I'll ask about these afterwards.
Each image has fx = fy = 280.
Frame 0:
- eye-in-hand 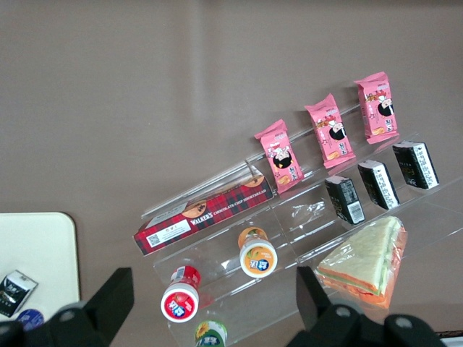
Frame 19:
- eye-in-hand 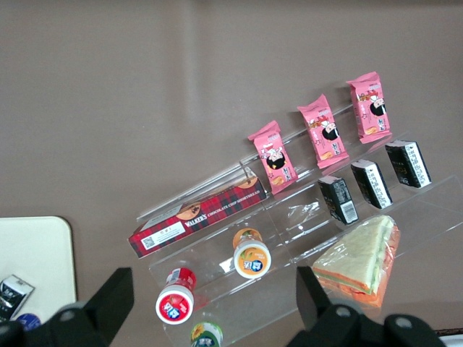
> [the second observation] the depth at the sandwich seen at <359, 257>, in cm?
36.6 cm
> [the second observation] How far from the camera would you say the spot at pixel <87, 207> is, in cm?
56.2 cm
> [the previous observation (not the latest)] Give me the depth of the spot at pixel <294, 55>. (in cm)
54.8 cm
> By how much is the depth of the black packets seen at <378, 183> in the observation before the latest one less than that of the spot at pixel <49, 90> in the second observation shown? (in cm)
10.6 cm
